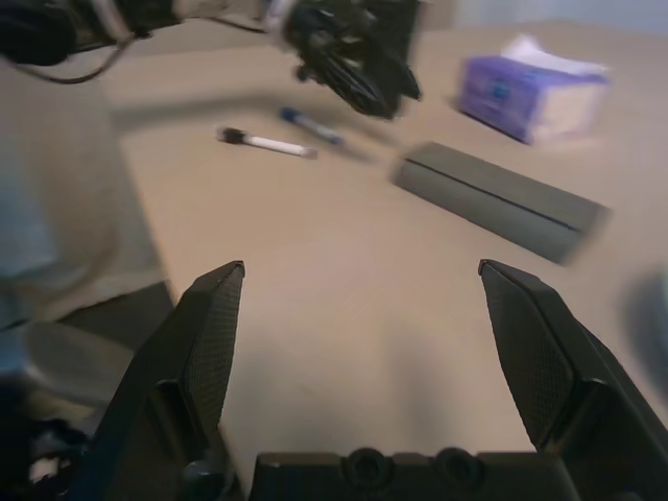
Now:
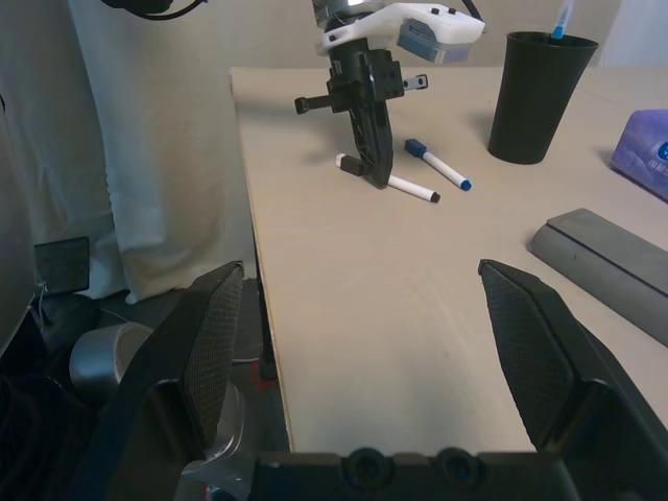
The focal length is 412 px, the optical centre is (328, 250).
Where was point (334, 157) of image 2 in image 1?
[211, 130]
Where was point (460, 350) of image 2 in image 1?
[340, 272]
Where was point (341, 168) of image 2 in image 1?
[219, 139]
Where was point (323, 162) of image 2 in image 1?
[200, 137]
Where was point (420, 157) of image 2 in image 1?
[292, 120]
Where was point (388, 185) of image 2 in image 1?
[265, 148]
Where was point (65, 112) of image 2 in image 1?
out of view
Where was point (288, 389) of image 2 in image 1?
hidden
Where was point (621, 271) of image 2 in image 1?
[463, 185]
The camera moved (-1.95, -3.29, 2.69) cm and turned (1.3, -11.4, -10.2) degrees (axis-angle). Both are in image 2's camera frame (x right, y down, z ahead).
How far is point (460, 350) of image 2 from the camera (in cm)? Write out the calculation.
Match in image 1: (340, 272)
Lens distortion: small
With the camera's turn undone = (340, 272) rotated by (-1.3, 11.4, 10.2) degrees = (418, 291)
Parallax in y = 291 − 350 = -59 px
Pixels from centre = 291 − 250 = 41 px
Depth = (focal length × move down − pixels from centre × move ahead) / parallax = (412 × (-3.29) − 41 × 2.69) / (-59) = (-1355.48 − 110.29) / (-59) = -1465.77 / (-59) = 24.8 cm
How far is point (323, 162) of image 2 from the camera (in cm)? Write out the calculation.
Match in image 1: (200, 137)
Lens distortion: small
With the camera's turn undone = (200, 137) rotated by (-1.3, 11.4, 10.2) degrees = (306, 138)
Parallax in y = 138 − 162 = -24 px
Pixels from centre = 138 − 250 = -112 px
Depth = (focal length × move down − pixels from centre × move ahead) / parallax = (412 × (-3.29) − (-112) × 2.69) / (-24) = (-1355.48 − (-301.28)) / (-24) = -1054.2 / (-24) = 43.9 cm
